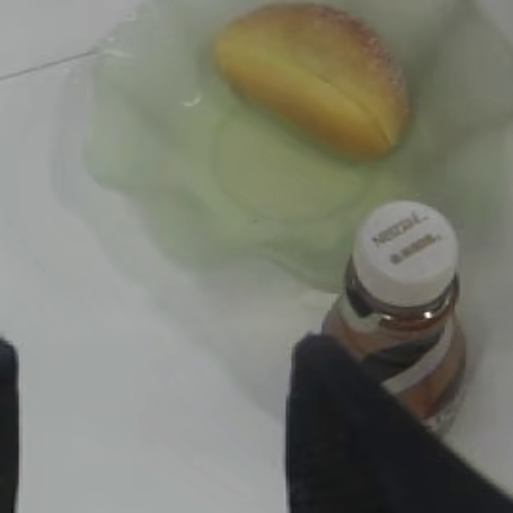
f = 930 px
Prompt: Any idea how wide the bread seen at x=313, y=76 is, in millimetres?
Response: 64 mm.

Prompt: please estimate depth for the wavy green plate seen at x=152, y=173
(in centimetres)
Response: 49.2 cm.

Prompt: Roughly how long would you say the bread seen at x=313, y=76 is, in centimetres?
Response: 10.7 cm.

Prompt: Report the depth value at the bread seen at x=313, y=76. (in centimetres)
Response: 47.0 cm.

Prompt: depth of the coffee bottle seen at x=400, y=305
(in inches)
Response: 11.9 in.

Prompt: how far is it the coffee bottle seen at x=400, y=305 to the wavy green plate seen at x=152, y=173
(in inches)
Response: 8.2 in.

